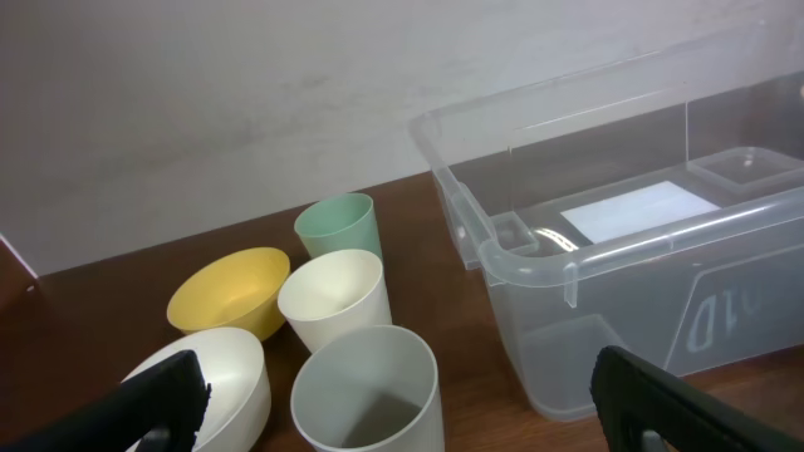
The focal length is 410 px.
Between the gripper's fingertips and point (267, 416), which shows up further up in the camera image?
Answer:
In the camera image, the gripper's fingertips appear further up.
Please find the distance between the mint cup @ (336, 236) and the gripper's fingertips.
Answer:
It measures 25.3 centimeters.
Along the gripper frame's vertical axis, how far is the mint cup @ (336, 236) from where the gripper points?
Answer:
Shift 8.5 centimeters down.
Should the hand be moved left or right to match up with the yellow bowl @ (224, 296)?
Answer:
Left, that's it.
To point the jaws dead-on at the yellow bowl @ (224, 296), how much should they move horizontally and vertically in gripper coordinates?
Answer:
Shift 18.9 centimeters left and 18.3 centimeters down.
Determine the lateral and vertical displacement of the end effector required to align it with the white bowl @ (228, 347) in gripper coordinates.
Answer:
Go 14.1 centimeters left and 15.8 centimeters down.
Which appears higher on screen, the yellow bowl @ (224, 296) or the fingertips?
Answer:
The yellow bowl @ (224, 296) is higher in the photo.
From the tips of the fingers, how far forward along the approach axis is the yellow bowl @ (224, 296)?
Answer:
Roughly 28.2 centimeters.
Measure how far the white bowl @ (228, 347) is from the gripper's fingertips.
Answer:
27.8 centimeters in a straight line.
